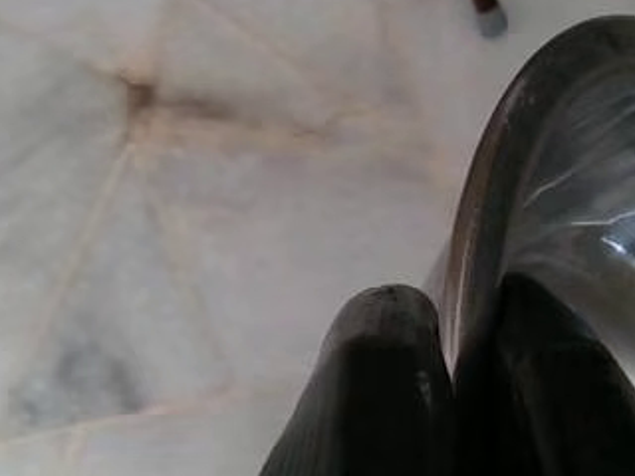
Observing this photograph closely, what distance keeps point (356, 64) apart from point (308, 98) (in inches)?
2.15

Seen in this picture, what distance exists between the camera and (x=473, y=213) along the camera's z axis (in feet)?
0.294

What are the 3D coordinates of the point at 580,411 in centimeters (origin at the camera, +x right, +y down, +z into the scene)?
(2.2, 1.5, 6.6)

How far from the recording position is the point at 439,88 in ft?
2.398

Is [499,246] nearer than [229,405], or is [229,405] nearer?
[499,246]

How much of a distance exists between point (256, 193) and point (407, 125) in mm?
149

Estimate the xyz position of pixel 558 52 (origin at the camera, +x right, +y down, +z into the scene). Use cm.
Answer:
(3.5, -2.7, 11.5)

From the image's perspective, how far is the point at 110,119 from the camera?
0.699m

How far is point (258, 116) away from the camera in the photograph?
2.323 feet

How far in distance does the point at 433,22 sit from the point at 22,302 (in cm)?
43.7

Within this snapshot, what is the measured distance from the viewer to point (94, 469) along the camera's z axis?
657mm

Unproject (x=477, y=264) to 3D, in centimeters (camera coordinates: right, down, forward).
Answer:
(1.7, 0.3, 8.6)

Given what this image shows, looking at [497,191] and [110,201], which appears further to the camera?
[110,201]

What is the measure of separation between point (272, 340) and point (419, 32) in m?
0.312

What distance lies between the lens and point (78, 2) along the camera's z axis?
0.712 m

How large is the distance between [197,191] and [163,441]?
0.210 meters

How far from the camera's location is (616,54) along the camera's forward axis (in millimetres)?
126

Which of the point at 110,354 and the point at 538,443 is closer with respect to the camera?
the point at 538,443

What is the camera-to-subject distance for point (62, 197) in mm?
687

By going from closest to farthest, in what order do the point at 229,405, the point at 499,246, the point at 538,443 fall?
the point at 538,443, the point at 499,246, the point at 229,405

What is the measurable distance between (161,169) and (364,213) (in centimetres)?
17.7

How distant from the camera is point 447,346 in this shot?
0.081m

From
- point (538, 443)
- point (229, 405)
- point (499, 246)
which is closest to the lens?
point (538, 443)
